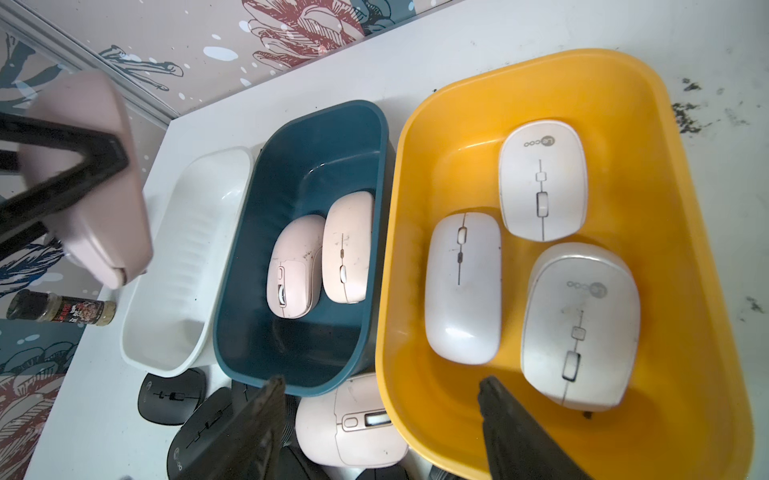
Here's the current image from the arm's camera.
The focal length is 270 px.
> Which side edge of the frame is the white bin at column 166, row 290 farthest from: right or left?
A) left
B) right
B)
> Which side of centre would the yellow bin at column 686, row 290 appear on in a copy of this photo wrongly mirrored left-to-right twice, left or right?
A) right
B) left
A)
